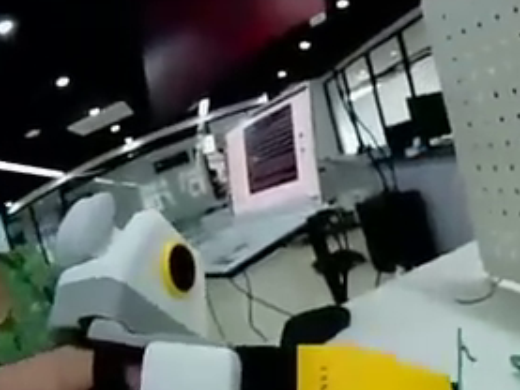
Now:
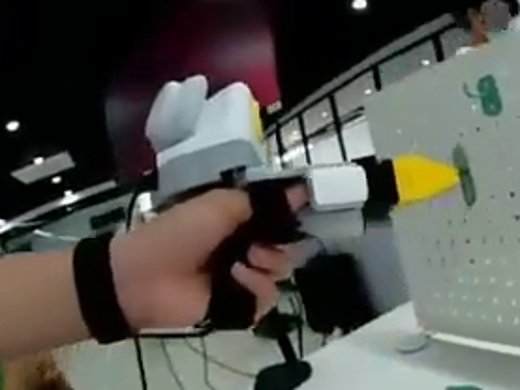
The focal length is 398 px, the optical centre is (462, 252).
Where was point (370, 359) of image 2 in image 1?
[424, 309]
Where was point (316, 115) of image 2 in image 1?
[384, 54]
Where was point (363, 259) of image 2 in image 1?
[430, 197]
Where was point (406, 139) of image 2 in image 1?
[479, 42]
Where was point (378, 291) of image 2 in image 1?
[444, 230]
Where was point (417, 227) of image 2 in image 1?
[486, 149]
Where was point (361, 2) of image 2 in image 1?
out of view
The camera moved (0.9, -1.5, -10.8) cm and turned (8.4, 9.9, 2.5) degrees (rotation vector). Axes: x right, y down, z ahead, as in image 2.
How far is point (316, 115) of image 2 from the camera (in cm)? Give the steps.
Match in image 1: (384, 54)
Lens distortion: too large to triangulate
Estimated depth ~ 536.4 cm
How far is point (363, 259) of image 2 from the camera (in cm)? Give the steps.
Match in image 1: (430, 197)
Lens distortion: small
Without the rotation = (430, 197) rotated by (-8.4, -9.9, -2.5) degrees = (358, 258)
Shift in x = 358 - 363 = -5 px, too small to triangulate
Estimated depth ~ 259.5 cm
